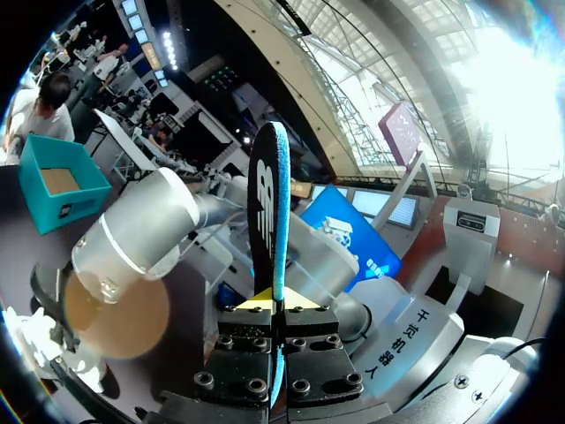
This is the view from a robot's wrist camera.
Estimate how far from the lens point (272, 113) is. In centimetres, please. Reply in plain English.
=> The estimated depth of point (272, 113) from the camera is 580.4 centimetres.
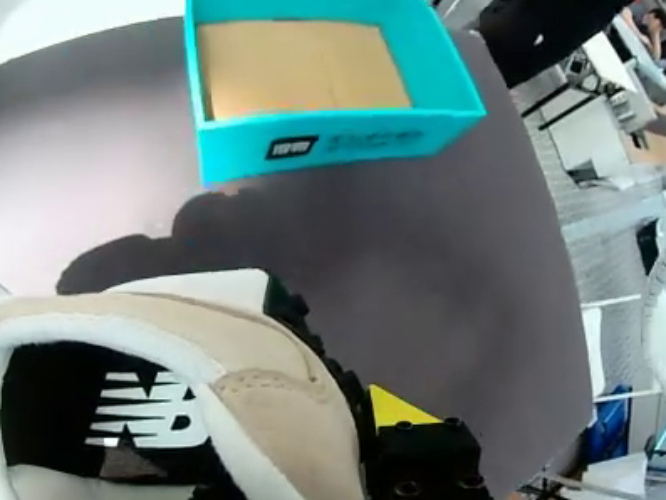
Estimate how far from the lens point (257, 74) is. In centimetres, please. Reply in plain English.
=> The estimated depth of point (257, 74) from the camera is 48.1 centimetres.
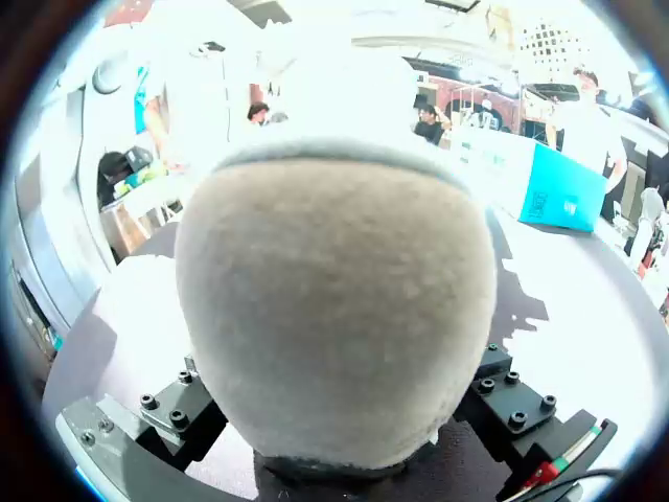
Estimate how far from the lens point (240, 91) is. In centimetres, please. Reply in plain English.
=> The estimated depth of point (240, 91) from the camera is 177.9 centimetres.
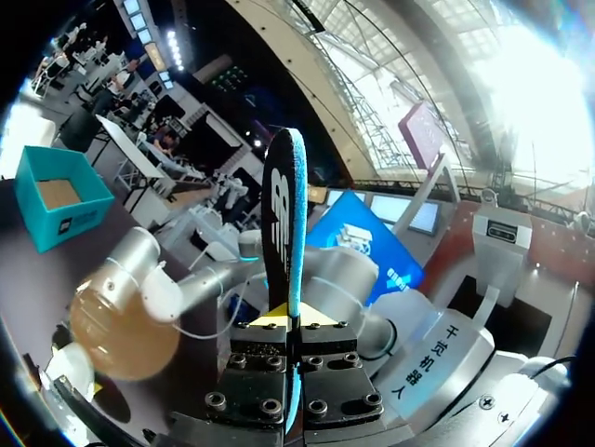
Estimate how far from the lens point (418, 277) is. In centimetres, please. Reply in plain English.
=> The estimated depth of point (418, 277) from the camera is 140.0 centimetres.
